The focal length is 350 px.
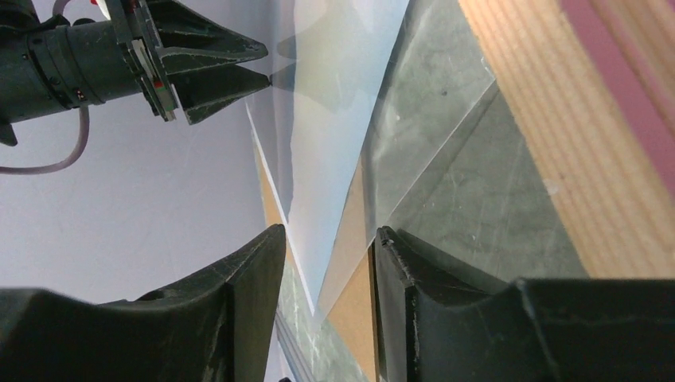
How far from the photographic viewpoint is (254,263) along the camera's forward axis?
0.097m

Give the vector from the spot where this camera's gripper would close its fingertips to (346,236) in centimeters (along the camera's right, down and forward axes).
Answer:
(0.7, 0.8, 4.8)

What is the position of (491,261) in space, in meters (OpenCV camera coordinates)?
(0.043, 0.021, 0.100)

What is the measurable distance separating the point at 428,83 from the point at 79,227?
1.679ft

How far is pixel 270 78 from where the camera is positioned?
31.6 centimetres

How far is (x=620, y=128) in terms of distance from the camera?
6.4 cm

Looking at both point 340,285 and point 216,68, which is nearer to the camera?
point 340,285

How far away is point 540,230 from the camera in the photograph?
0.083 m

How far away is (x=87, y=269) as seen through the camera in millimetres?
459

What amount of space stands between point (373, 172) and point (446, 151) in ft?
0.168

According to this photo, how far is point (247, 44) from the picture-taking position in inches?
10.89

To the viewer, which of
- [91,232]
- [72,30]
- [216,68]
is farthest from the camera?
[91,232]

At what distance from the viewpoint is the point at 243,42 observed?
0.276 m

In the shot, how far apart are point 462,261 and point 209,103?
10.28 inches

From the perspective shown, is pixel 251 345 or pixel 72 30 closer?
pixel 251 345

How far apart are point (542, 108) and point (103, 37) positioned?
0.298 m

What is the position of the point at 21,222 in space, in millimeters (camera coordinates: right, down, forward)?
(-403, 41, 426)

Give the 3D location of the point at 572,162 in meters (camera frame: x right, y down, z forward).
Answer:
(0.049, -0.006, 0.073)

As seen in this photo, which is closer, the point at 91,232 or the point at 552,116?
the point at 552,116

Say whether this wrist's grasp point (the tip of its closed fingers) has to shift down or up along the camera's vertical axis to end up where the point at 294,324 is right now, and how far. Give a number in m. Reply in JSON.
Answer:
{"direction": "down", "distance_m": 0.152}

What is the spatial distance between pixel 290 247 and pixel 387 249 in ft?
0.787

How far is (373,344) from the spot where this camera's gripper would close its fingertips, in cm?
7.8

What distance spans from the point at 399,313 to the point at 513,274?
0.036 metres

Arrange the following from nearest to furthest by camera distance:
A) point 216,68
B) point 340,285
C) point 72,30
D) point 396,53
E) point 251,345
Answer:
point 251,345
point 396,53
point 340,285
point 72,30
point 216,68

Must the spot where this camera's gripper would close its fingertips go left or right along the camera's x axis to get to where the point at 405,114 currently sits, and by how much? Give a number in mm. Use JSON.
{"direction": "right", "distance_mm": 29}

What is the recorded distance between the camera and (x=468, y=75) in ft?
0.314

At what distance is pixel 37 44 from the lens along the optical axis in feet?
0.791
